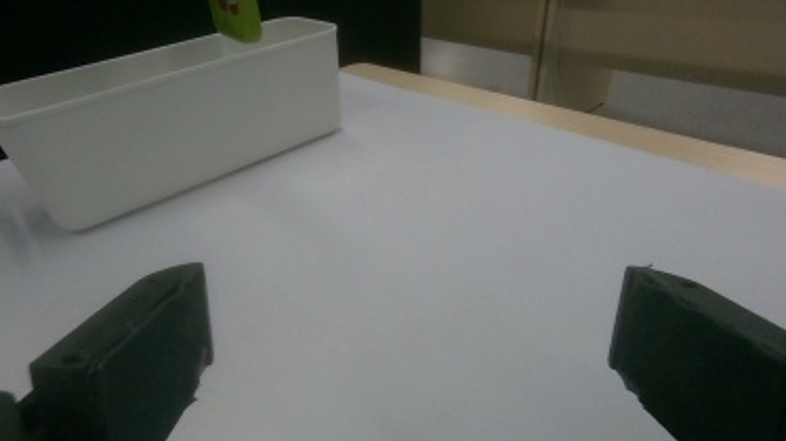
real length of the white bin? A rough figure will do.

approx. 0.26 meters

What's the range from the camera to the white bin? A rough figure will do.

approx. 0.33 meters

